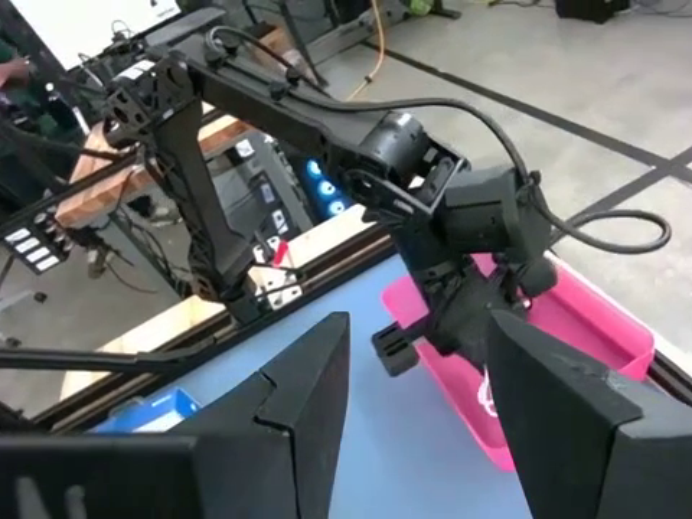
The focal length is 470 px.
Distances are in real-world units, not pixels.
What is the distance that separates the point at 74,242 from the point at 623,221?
202.9 centimetres

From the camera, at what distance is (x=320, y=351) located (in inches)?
3.25

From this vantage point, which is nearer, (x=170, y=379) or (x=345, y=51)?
(x=170, y=379)

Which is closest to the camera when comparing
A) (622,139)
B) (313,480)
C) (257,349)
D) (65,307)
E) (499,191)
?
(313,480)

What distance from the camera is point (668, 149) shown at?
1928 millimetres

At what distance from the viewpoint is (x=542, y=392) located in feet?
0.248

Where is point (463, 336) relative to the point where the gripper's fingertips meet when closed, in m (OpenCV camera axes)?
(0.083, 0.049, 0.289)

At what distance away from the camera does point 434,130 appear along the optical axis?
115.03 inches

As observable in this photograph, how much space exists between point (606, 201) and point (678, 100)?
85.0 cm

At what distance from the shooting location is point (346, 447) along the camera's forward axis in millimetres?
527

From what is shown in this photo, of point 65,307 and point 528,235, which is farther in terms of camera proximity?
point 65,307

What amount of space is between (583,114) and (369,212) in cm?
246.5

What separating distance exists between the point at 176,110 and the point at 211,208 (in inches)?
6.57

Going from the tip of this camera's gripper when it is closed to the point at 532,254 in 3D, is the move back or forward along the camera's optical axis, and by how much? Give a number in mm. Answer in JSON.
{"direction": "forward", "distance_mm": 242}

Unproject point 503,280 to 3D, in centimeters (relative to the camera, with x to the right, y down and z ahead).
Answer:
(13.0, 1.7, 37.6)

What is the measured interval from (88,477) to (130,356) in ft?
2.392

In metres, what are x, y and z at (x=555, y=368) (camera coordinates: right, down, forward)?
(0.034, 0.018, 0.073)

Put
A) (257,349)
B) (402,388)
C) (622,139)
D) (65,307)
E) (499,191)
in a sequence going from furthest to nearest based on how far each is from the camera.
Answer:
1. (65,307)
2. (622,139)
3. (257,349)
4. (402,388)
5. (499,191)

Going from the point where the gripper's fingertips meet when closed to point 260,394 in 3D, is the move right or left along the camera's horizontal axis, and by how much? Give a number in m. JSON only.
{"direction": "left", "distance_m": 0.031}

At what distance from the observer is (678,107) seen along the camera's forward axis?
83.33 inches

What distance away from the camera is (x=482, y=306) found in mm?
383

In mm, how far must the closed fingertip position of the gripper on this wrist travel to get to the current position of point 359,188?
265

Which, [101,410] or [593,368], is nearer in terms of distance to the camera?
[593,368]

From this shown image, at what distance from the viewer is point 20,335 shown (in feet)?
9.228

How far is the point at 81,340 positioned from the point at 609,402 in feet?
9.200

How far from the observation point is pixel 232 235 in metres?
0.642

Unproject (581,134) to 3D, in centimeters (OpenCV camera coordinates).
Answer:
(119.0, -62.9, 226.1)
